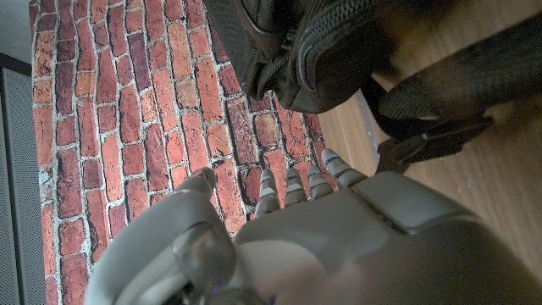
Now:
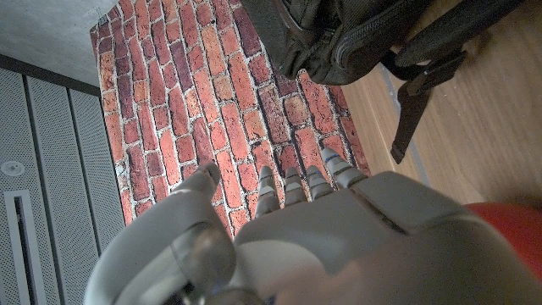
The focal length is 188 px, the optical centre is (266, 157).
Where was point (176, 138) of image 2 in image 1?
[123, 145]
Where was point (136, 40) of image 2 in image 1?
[87, 23]
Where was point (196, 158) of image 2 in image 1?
[146, 172]
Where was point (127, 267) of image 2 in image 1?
on the gripper
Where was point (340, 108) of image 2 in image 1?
[313, 132]
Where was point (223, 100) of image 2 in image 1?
[185, 107]
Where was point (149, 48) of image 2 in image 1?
[102, 35]
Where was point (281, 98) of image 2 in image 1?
[252, 114]
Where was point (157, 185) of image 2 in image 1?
[92, 201]
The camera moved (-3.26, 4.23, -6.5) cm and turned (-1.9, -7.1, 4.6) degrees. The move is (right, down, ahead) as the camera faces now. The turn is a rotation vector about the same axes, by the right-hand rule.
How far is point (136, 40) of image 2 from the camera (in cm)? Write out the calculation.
Same point in image 1: (87, 23)
Lens distortion: small, but non-square pixels can throw off triangulation
Depth by eye: about 79.1 cm
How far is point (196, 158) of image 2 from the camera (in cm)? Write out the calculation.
Same point in image 1: (146, 172)
Lens distortion: small
Corrected for the turn = (146, 172) rotated by (1.9, 7.1, -4.6) degrees = (178, 173)
Shift in x = 178 - 196 = -18 px
Pixels from centre = 178 - 266 = -88 px
Depth = (focal length * move right - pixels from centre * move ahead) / shift = (188 * (-3.26) - (-88) * (-6.5)) / (-18) = (-612.88 - 572) / (-18) = -1184.88 / (-18) = 65.8 cm
